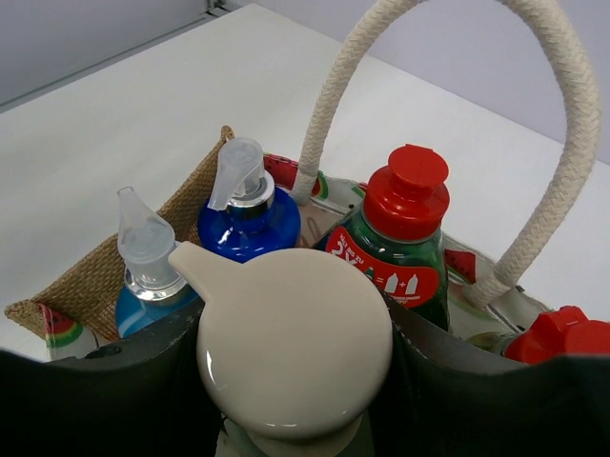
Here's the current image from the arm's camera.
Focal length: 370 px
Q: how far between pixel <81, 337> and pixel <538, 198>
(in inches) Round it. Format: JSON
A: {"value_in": 17}
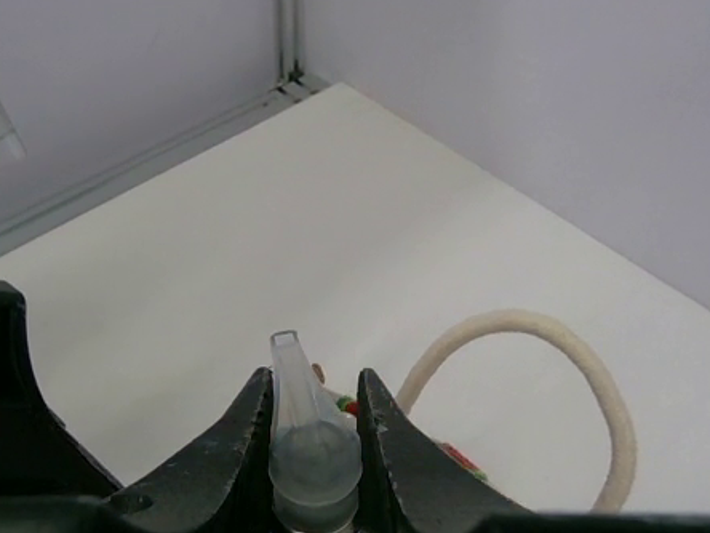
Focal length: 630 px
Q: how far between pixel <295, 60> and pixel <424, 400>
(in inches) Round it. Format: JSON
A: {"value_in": 21}
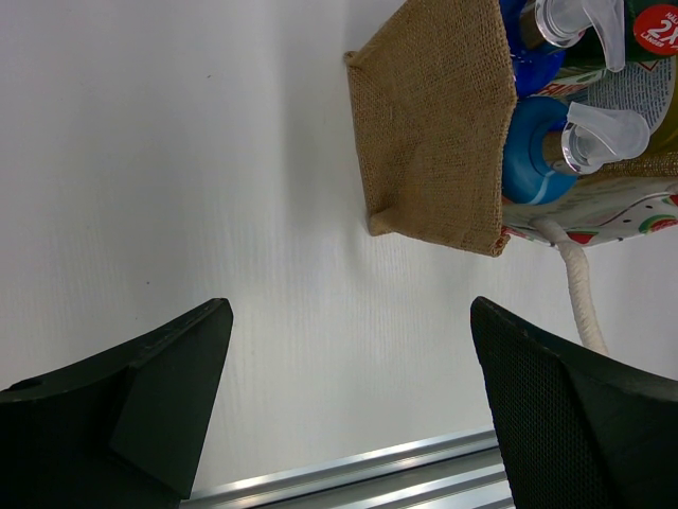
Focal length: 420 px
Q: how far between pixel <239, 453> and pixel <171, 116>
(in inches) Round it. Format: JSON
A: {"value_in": 10}
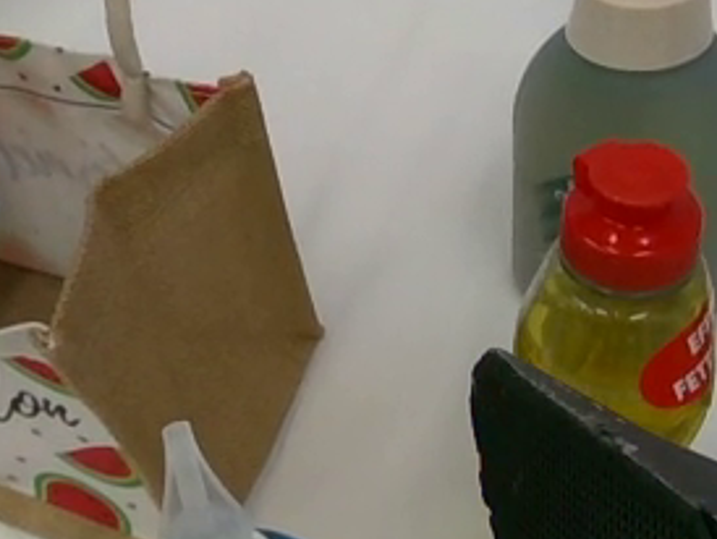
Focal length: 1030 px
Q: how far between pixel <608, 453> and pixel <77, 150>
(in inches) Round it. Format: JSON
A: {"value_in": 14}
